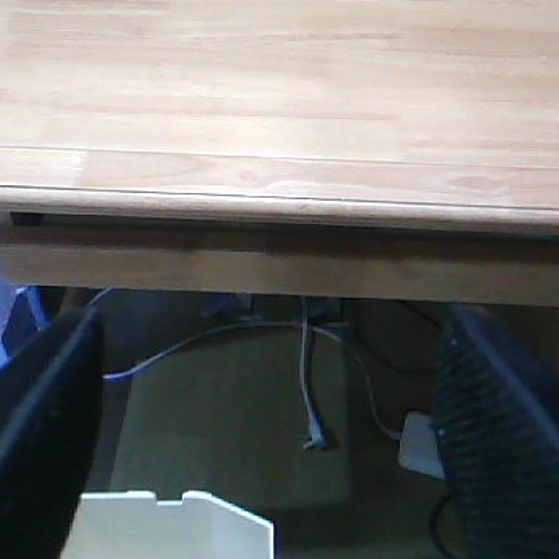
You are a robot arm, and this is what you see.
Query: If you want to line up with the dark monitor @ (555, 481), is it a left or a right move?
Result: right
